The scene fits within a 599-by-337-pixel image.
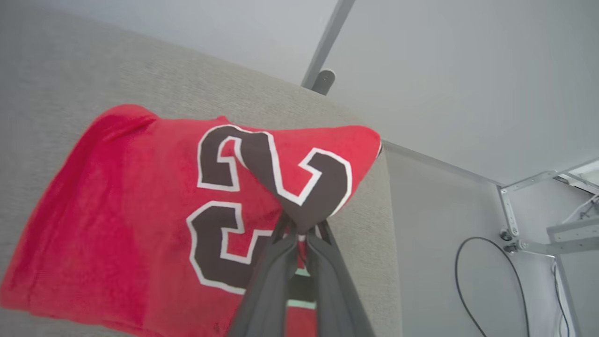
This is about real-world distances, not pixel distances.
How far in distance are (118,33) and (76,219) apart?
24.3 centimetres

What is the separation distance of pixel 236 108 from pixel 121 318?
230 millimetres

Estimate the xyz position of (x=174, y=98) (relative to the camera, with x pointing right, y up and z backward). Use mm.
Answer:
(-142, 80, -264)

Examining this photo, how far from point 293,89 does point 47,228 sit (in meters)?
0.305

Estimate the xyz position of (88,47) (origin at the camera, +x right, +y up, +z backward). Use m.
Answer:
(-0.242, 0.139, -0.256)

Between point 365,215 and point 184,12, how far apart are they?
459 millimetres

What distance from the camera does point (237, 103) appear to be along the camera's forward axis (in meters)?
0.296

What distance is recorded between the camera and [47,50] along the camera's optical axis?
23.6 centimetres

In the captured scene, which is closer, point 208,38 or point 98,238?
point 98,238

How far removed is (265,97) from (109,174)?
20.0 centimetres

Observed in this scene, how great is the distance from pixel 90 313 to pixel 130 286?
36mm

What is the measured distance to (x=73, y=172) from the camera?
0.600 ft

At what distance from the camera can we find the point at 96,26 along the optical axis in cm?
27.6

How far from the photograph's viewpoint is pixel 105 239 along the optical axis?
17.4 cm

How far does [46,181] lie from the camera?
18.5cm

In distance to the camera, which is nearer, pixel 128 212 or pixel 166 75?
pixel 128 212

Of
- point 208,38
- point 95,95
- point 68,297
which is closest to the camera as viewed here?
point 68,297

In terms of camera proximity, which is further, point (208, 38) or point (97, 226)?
point (208, 38)

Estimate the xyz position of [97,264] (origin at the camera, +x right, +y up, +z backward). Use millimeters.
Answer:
(-149, -71, -167)

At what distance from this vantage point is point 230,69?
0.320 meters

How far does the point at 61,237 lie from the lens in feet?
0.538

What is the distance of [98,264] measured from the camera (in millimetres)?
167

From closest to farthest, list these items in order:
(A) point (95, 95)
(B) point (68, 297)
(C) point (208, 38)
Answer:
(B) point (68, 297)
(A) point (95, 95)
(C) point (208, 38)
